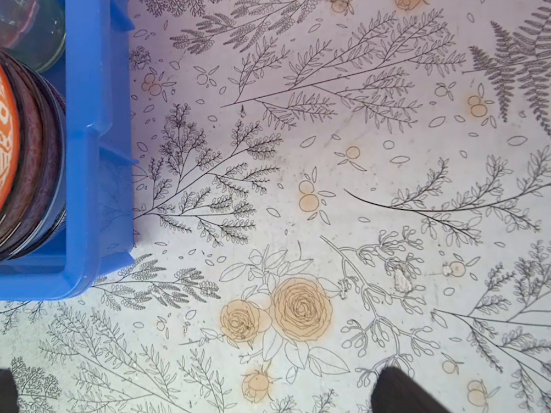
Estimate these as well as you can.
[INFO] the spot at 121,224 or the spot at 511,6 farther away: the spot at 511,6
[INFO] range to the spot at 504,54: 26.7 centimetres
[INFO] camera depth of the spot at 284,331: 25.8 centimetres
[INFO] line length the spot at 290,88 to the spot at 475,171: 12.5 centimetres
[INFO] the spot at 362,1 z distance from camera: 26.8 centimetres
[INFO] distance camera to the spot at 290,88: 26.6 centimetres
